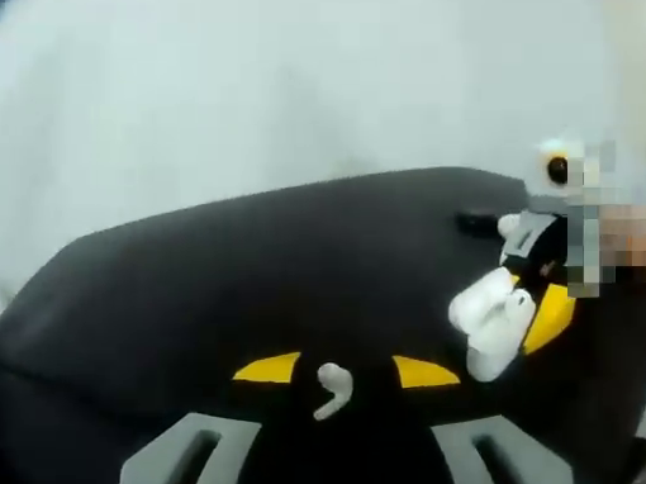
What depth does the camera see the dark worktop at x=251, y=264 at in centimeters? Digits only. 27.9
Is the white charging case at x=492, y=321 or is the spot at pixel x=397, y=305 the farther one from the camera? spot at pixel x=397, y=305
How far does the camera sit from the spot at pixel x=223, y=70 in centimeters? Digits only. 48.4
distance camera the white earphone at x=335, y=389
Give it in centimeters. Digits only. 12.0
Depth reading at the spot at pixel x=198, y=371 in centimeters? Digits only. 14.5
